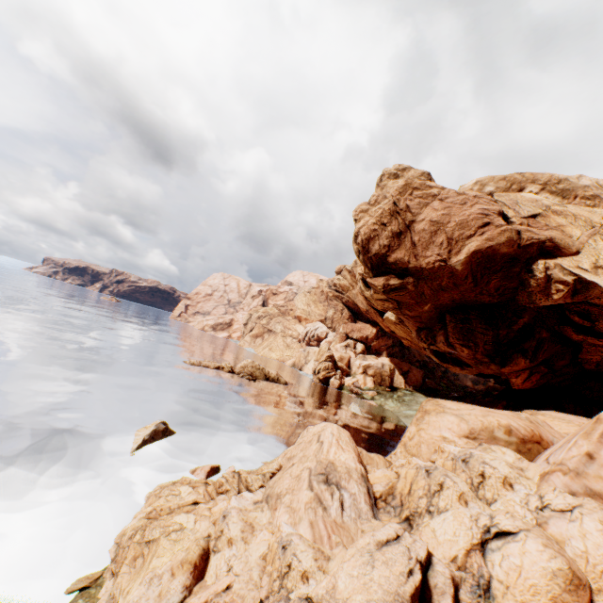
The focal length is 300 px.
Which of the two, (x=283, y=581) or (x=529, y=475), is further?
(x=529, y=475)

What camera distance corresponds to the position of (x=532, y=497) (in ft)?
25.4

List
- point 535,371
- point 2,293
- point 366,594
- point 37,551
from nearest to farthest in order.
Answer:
point 366,594 < point 37,551 < point 535,371 < point 2,293

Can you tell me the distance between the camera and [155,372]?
34.8 metres

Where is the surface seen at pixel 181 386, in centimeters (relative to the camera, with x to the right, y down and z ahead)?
(-1281, 909, 3216)

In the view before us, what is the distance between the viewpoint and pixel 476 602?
6.26m

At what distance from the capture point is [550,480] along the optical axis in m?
7.66

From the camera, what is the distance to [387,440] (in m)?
34.8

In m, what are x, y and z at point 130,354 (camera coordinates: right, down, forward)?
(-22.78, 7.09, 40.16)

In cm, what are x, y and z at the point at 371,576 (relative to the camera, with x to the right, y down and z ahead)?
(133, 519, 570)

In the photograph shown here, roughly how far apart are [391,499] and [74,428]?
18.0 m

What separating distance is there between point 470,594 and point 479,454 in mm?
3443

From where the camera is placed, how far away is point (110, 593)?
7.75 m

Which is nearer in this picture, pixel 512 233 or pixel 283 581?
pixel 283 581

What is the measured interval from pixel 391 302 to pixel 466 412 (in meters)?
35.3

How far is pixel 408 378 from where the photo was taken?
70.3 metres

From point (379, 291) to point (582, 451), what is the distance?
115ft

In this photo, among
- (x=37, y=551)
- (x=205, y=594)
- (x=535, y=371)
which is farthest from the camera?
(x=535, y=371)

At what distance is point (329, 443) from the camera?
9828 millimetres

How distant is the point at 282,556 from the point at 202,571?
2.57 metres

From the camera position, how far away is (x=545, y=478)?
7.82 m

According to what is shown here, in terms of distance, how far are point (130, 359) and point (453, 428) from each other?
38.0 m
